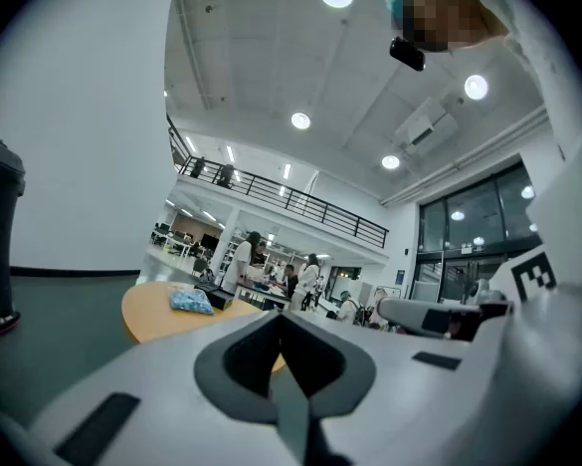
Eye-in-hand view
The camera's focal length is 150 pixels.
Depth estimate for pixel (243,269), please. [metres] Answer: The depth is 1.971m.
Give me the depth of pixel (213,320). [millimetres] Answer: I'd say 672mm.
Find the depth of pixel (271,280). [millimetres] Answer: I'd estimate 2651mm.
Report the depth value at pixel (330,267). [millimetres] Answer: I'd say 6703mm.
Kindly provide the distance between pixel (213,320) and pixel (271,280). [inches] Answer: Just about 79.5in.
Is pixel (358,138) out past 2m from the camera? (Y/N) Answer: Y
